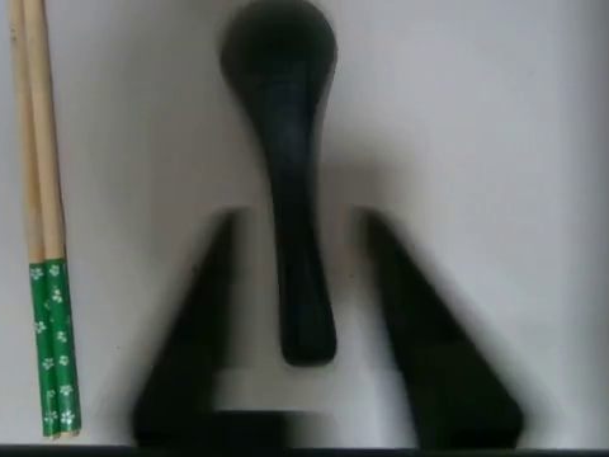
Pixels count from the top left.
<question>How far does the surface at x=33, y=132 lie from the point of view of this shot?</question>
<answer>17cm</answer>
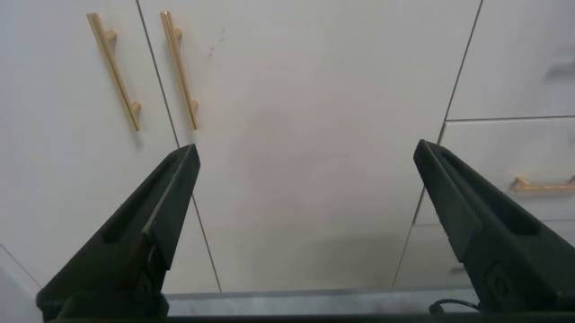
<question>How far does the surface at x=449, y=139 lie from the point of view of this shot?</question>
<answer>45cm</answer>
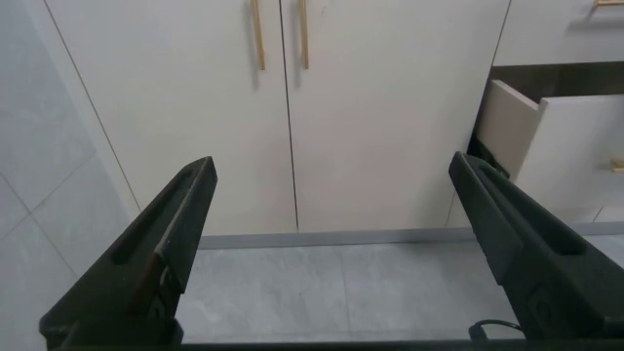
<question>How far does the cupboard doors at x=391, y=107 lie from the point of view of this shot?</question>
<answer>68cm</answer>
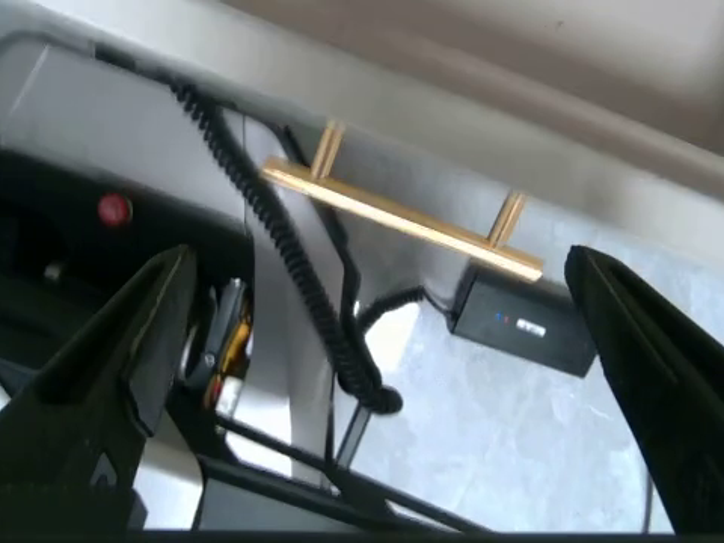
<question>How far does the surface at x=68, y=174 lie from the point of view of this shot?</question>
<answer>48cm</answer>
